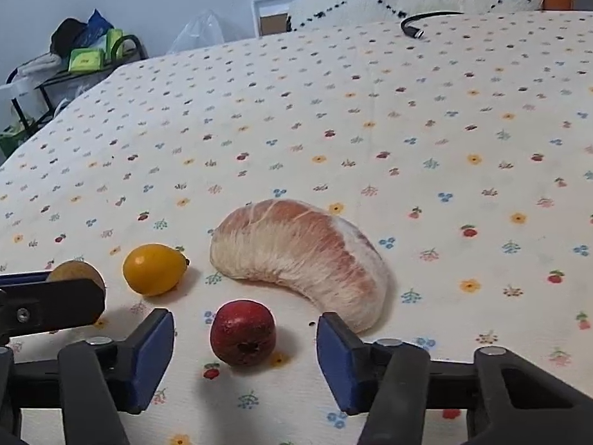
Please work out how wide the small orange citrus seen at column 155, row 268 is. A rough figure will do. Tell me briefly. Answer: 3cm, roughly.
Measure the small dark red fruit seen at column 242, row 333 to the peeled pomelo segment seen at column 305, row 254, straight line. A rough figure will do. Tell me briefly. Answer: Somewhere around 5cm.
Looking at this photo, what's the depth of the small orange citrus seen at column 155, row 268? A rough figure will do. Tell me briefly. Answer: Roughly 21cm.
